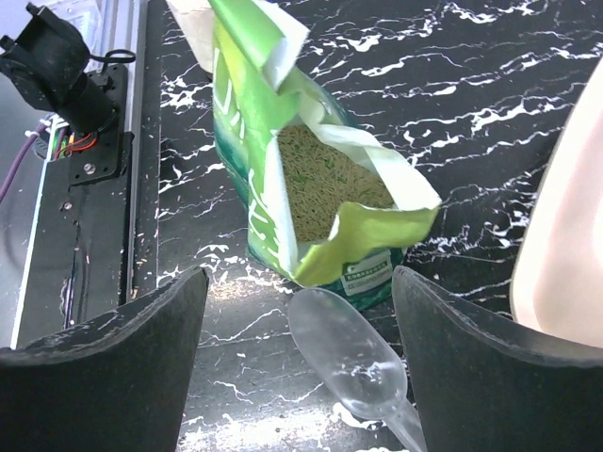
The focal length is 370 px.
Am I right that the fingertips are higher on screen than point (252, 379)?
Yes.
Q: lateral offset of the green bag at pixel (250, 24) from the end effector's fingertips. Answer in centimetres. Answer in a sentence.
Compared with the fingertips, the green bag at pixel (250, 24) sits off to the side by 1.8 centimetres left.
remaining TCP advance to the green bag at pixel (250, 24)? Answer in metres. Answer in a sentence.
Depth-wise, along the approach, the green bag at pixel (250, 24) lies in front of the fingers by 0.062 metres.
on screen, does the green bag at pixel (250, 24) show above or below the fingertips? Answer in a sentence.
The green bag at pixel (250, 24) appears above the fingertips in the picture.
